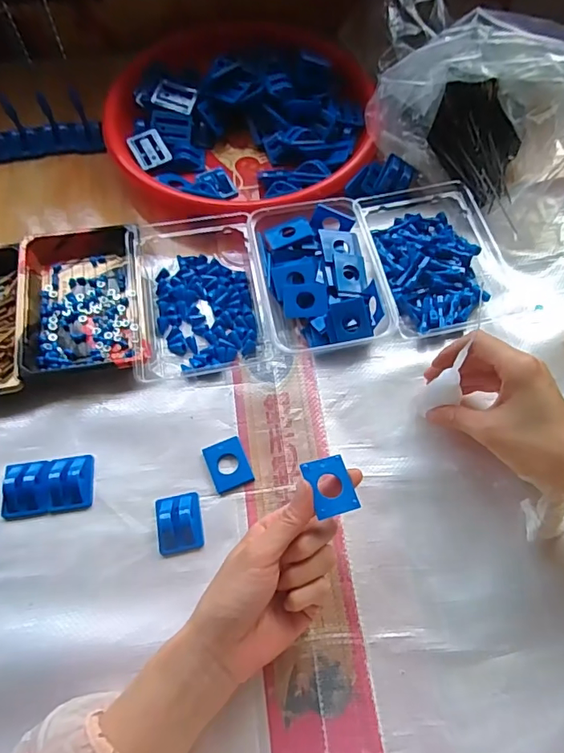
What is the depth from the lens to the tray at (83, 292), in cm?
44.9
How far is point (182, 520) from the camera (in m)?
0.370
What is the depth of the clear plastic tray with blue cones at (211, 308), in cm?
45.8
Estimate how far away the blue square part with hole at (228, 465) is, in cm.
40.3
